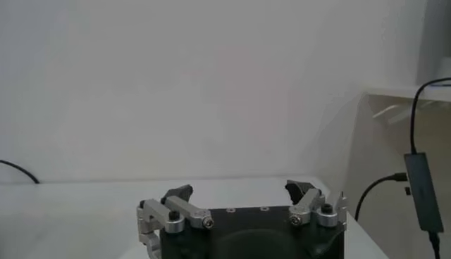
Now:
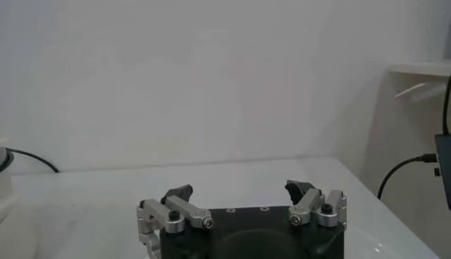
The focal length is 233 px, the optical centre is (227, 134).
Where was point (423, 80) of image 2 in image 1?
[395, 103]
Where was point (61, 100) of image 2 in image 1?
[48, 111]
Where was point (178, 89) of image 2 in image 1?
[163, 104]
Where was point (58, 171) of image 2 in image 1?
[39, 182]
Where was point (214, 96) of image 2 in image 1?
[198, 111]
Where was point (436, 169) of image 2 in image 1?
[407, 189]
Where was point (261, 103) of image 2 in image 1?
[244, 120]
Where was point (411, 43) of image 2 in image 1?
[385, 68]
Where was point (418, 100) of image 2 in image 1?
[392, 122]
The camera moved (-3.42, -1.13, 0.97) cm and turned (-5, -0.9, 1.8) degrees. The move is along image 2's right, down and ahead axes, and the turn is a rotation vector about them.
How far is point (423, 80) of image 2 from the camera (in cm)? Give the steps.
Match in image 1: (395, 103)
Lens distortion: small
Without the rotation = (395, 103) rotated by (5, 0.9, -1.8) degrees = (402, 76)
Disparity in x = 402 - 423 = -21 px
Pixels from centre = 402 - 227 = 175 px
Depth = (focal length × move right - pixels from centre × move ahead) / disparity = (233 × (-3.42) - 175 × 0.97) / (-21) = (-796.86 - 169.75) / (-21) = -966.61 / (-21) = 46.0 cm
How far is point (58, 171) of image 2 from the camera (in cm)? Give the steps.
Match in image 1: (39, 182)
Lens distortion: small
Without the rotation = (39, 182) rotated by (5, 0.9, -1.8) degrees = (49, 166)
Disparity in x = 49 - 58 = -9 px, too small to triangulate
Estimated depth ≈ 61.5 cm
